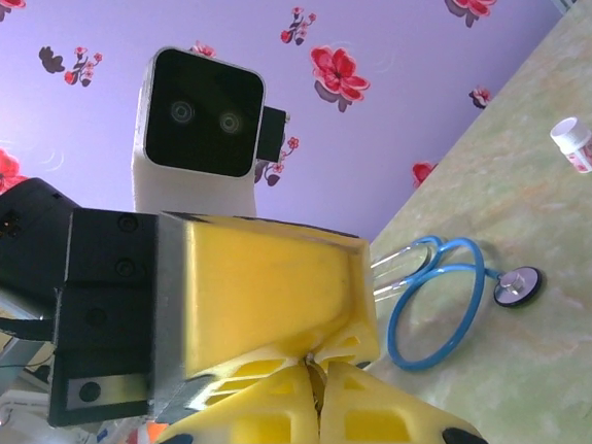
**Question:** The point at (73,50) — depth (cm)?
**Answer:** approx. 65.1 centimetres

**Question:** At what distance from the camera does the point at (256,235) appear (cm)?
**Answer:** approx. 8.3 centimetres

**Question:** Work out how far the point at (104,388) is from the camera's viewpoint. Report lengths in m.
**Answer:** approx. 0.130 metres

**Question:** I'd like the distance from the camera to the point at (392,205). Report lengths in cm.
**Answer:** approx. 76.0 centimetres

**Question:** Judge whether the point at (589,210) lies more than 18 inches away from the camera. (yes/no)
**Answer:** no

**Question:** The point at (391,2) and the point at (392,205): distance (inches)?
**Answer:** approx. 14.0 inches

